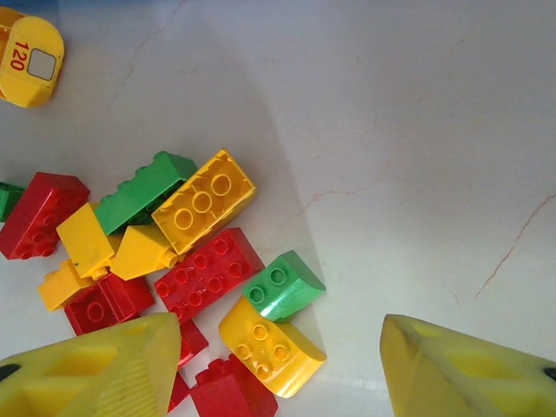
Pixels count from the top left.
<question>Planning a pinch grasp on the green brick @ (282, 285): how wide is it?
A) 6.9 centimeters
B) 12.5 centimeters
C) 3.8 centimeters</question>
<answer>C</answer>
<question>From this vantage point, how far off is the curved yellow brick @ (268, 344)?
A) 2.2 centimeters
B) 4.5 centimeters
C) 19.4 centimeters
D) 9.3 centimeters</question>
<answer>C</answer>
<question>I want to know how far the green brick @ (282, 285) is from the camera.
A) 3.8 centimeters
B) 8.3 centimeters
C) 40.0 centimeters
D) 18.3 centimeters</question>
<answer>D</answer>
